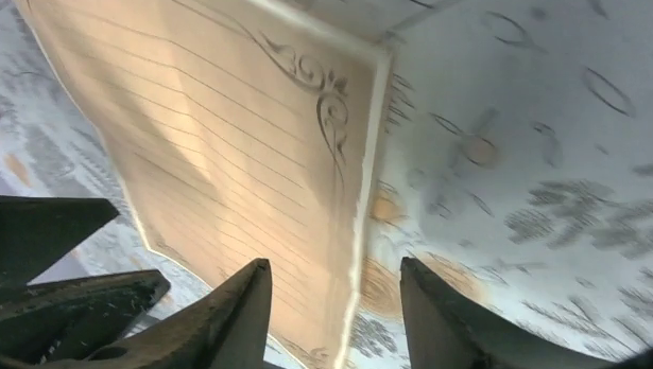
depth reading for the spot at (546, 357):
6.7 centimetres.
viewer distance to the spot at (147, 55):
19.8 centimetres.
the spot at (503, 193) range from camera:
12.6 centimetres.
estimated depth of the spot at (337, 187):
17.2 centimetres.
